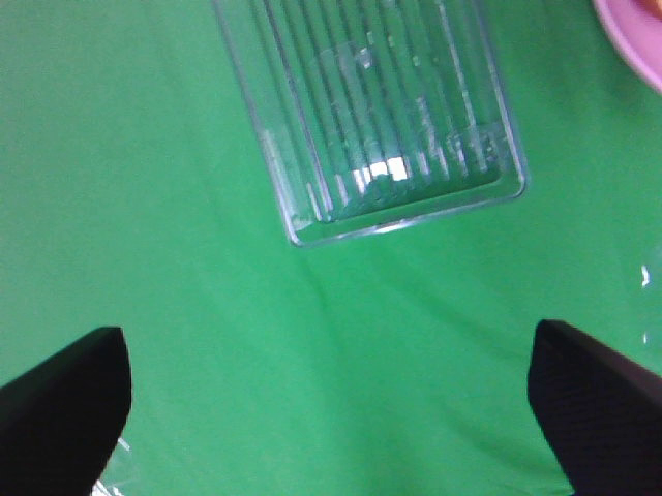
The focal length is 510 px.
The estimated depth of the spot at pixel (328, 422) from the camera is 355 mm.
The distance from the spot at pixel (479, 89) to the spot at pixel (53, 19) is 282 mm.
The actual distance between the spot at pixel (304, 245) and the spot at pixel (583, 464) is close to 248 mm.
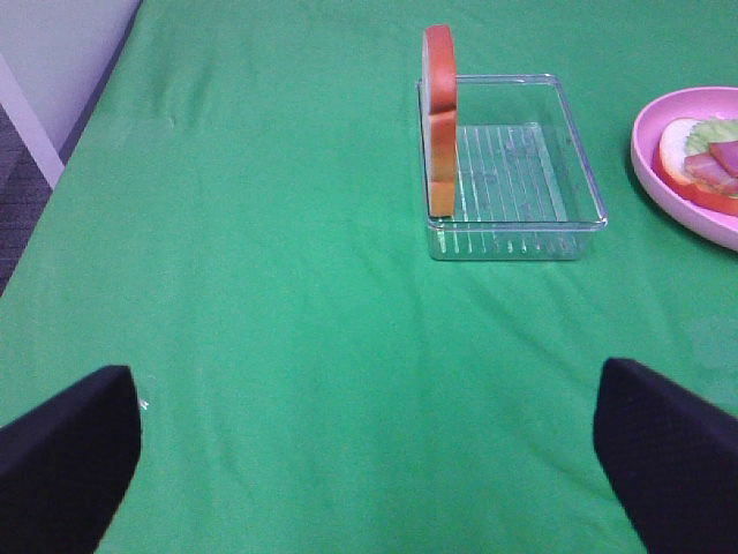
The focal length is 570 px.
The estimated depth of the spot at pixel (262, 334) from the camera is 418 mm.
The distance from the spot at pixel (445, 55) to the spot at pixel (262, 334) is 241 mm.
The actual distance between the spot at pixel (287, 412) and the spot at pixel (401, 83) is close to 387 mm.
